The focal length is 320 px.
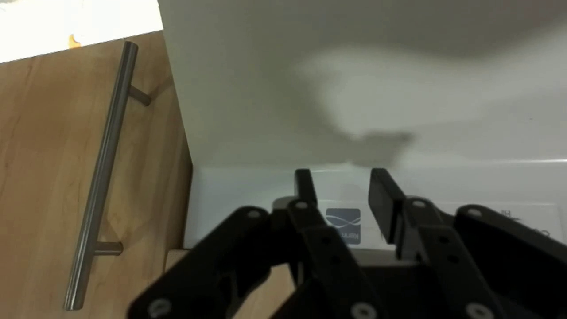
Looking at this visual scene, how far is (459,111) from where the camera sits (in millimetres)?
176

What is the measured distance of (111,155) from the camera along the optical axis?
0.835 feet

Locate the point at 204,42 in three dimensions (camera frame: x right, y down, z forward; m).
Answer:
(-0.042, -0.061, 0.168)

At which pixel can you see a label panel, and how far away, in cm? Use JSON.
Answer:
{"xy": [529, 217], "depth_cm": 18.8}

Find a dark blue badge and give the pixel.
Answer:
[343,225]

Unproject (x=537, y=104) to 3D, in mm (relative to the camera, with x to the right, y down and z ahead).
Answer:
(127, -28, 165)

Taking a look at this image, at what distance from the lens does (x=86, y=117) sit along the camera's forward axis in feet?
1.06

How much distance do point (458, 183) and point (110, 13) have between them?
2.578 feet

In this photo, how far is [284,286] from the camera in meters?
0.22

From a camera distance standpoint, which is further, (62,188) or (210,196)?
(62,188)

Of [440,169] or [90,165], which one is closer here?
[440,169]

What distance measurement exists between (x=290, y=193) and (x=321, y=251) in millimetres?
148

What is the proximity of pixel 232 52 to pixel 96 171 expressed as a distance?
0.15m

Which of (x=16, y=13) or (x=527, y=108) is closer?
(x=527, y=108)

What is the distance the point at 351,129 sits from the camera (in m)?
0.20

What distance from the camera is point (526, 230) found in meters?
0.11

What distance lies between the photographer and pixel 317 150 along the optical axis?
22.3 cm

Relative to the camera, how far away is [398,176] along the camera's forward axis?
0.22 metres

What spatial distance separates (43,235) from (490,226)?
346 millimetres
